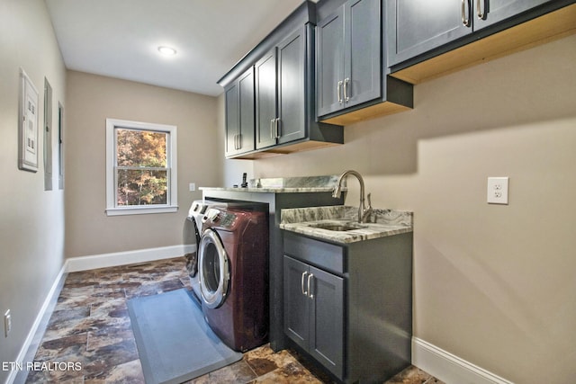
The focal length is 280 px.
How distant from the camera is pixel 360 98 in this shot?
1.72 meters

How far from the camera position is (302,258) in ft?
5.70

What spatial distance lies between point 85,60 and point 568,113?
4.34 meters

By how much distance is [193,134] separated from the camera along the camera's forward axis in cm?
451

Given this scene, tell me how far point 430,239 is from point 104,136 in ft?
13.4

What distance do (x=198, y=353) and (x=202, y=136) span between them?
136 inches

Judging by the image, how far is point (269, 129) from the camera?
2578 millimetres

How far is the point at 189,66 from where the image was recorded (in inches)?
136

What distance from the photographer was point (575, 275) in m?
1.20

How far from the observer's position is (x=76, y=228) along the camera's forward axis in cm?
368

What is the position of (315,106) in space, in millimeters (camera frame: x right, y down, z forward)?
(204, -637, 2104)

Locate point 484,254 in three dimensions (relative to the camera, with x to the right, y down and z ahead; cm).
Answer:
(102, 33, 147)

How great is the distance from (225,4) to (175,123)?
243cm

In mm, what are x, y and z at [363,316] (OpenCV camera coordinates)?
(397, 656, 1493)

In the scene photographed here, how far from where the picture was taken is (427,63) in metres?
1.45

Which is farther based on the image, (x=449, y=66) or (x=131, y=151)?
(x=131, y=151)

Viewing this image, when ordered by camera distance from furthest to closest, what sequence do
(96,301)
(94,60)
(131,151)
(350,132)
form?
(131,151), (94,60), (96,301), (350,132)

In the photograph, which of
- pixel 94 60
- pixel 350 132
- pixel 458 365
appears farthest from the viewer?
pixel 94 60

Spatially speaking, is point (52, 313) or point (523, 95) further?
point (52, 313)

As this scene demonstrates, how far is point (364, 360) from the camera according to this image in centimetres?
150

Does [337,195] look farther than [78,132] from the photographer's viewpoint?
No

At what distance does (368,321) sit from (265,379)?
69cm

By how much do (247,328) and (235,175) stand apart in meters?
2.63
